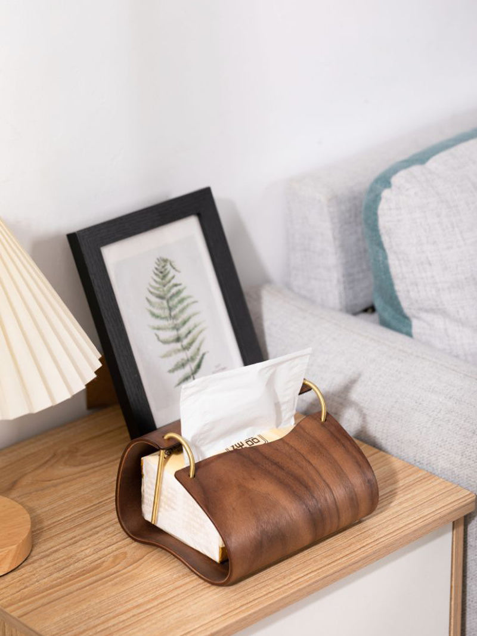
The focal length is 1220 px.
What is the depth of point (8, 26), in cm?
107.5
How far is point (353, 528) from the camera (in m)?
1.009
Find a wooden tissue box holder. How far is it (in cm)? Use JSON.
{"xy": [259, 495], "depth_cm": 95.7}
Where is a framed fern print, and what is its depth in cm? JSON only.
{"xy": [163, 303], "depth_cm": 116.9}
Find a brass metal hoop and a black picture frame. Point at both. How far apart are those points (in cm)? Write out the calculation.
Brass metal hoop: at (318, 396), depth ≈ 107.6 cm
Black picture frame: at (111, 310), depth ≈ 113.0 cm
Offset in the image plane ≈ 20.3 cm
Depth offset = 113.0 - 107.6 = 5.4 cm
Total distance = sqrt(offset in the image plane^2 + depth offset^2) = sqrt(20.3^2 + 5.4^2) = 21.0 cm
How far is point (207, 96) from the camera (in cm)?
122.3
